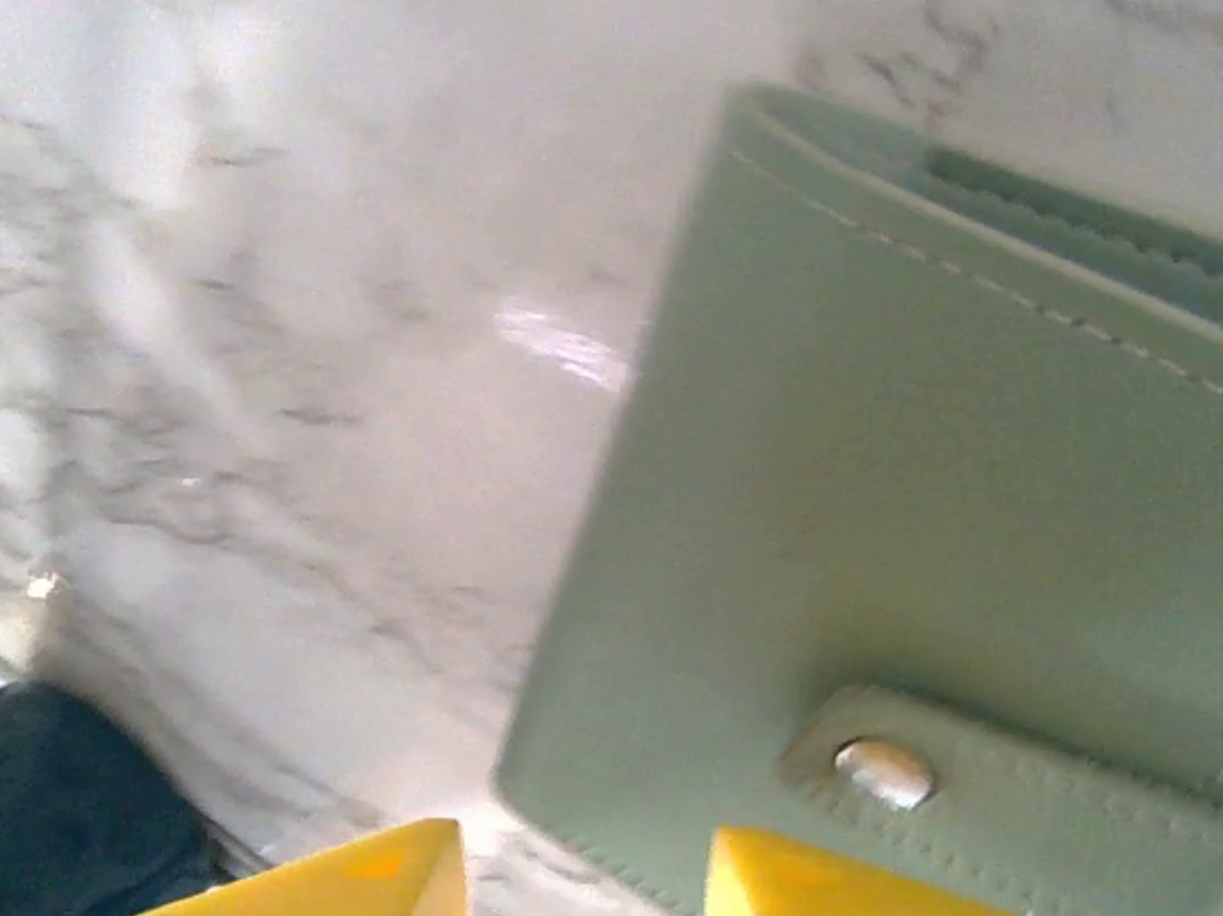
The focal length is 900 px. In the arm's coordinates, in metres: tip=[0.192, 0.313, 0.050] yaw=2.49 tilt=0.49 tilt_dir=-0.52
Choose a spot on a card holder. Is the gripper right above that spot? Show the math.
Card holder: pixel (925, 493)
Going straight down, the gripper lands at: (682, 728)
Offset right in the picture ≈ 0.023 m
Offset up in the picture ≈ 0.038 m
Picture right, in the arm's axes = (cos(yaw), sin(yaw)) = (cos(2.49), sin(2.49)) = (-0.795, 0.606)
Picture up, in the arm's axes = (-sin(yaw), cos(yaw)) = (-0.606, -0.795)
Move = offset right * picture right + offset up * picture up = 0.023 * (-0.795, 0.606) + 0.038 * (-0.606, -0.795) = (-0.041, -0.016) m
Goal = tip + move = (0.192, 0.313) + (-0.041, -0.016) = (0.151, 0.297) m
Distance to move = sqrt((-0.041)^2 + (-0.016)^2) = 0.044 m
Lined up (within 0.02 m)? 0.044 >= 0.02, so no
